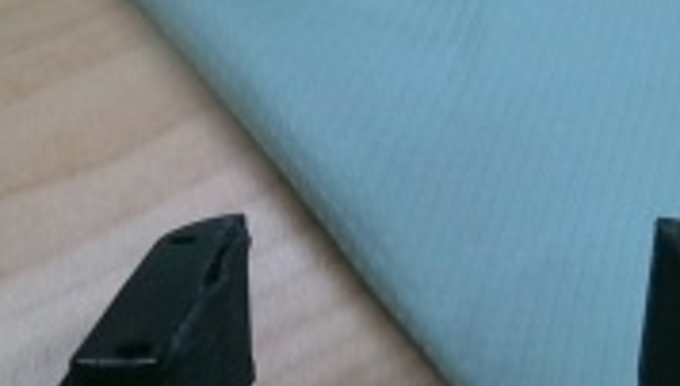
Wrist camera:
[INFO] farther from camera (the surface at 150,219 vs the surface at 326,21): the surface at 326,21
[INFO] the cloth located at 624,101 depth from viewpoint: 16.5 cm
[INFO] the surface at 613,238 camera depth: 14.7 cm
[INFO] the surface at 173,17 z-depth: 16.0 cm
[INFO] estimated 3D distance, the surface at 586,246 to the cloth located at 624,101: 3.6 cm
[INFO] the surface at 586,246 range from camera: 14.5 cm
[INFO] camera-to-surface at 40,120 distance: 14.6 cm
